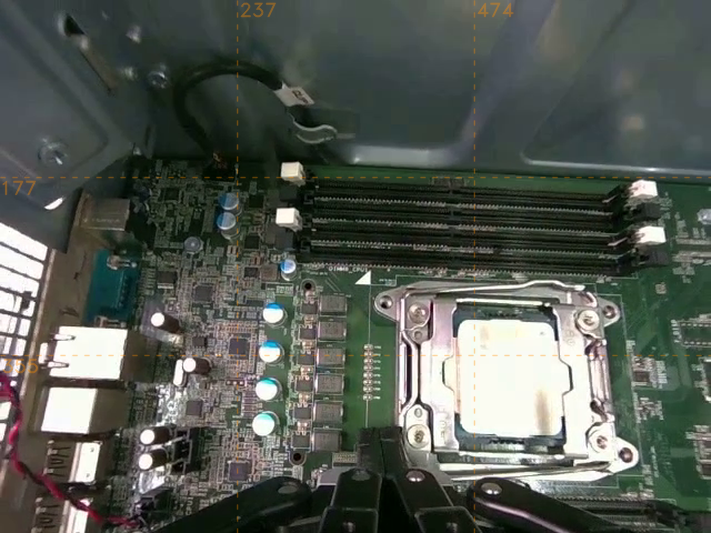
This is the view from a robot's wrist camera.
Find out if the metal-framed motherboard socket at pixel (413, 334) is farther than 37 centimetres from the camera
No.
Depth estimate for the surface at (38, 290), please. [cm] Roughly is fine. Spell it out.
Fourteen centimetres.
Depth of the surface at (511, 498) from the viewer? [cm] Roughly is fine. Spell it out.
Ten centimetres.
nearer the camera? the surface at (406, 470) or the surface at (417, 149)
The surface at (406, 470).
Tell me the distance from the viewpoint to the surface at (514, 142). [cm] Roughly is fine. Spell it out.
Eighteen centimetres.
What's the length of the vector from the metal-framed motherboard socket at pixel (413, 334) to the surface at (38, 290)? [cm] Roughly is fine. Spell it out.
Thirteen centimetres.
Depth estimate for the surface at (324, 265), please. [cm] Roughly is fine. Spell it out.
Nineteen centimetres.
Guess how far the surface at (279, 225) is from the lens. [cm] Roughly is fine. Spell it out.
Eighteen centimetres.
